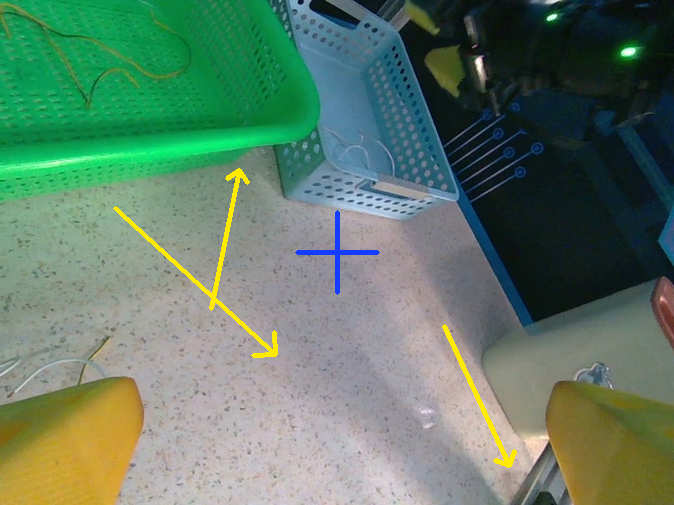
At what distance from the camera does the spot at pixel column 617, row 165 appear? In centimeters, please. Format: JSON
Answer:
{"answer_cm": 56.2}
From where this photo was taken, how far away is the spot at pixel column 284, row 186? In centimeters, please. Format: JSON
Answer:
{"answer_cm": 42.4}
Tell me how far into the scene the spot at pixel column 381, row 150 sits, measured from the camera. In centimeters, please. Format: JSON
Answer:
{"answer_cm": 58.2}
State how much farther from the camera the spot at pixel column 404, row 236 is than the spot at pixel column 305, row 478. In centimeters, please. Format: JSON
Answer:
{"answer_cm": 21.9}
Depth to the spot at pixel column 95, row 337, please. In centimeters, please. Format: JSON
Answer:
{"answer_cm": 26.7}
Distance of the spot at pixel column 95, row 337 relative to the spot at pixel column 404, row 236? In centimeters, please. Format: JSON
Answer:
{"answer_cm": 37.1}
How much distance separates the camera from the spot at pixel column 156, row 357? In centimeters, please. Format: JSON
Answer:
{"answer_cm": 28.5}
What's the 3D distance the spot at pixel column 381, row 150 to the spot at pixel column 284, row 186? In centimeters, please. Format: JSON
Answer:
{"answer_cm": 21.1}
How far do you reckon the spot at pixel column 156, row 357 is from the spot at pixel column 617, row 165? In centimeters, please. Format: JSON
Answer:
{"answer_cm": 61.5}
